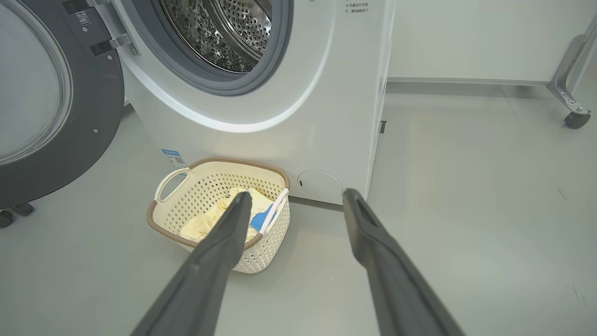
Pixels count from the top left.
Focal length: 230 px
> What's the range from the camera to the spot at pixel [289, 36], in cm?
Somewhere near 35.2 cm.
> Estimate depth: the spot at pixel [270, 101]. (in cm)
The camera is 44.7 cm from the spot at pixel [270, 101].
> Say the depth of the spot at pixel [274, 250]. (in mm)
Depth: 481 mm.
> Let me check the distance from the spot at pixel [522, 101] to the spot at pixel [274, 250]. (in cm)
About 104.0 cm apart.
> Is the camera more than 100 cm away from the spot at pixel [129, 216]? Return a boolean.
false
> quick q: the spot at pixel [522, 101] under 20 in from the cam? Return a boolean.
false
